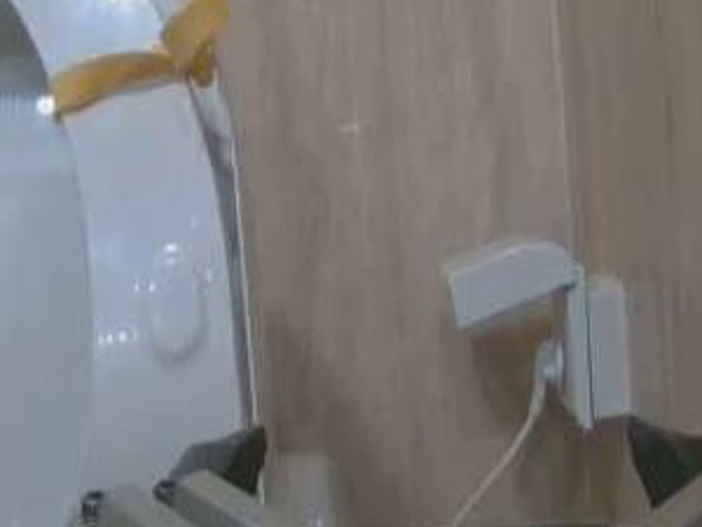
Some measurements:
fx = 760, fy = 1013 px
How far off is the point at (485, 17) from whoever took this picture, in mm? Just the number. 752
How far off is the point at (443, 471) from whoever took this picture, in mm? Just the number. 747
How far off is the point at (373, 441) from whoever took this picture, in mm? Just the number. 755
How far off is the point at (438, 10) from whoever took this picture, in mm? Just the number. 756
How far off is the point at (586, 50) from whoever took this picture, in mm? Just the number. 716
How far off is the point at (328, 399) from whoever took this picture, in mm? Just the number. 757
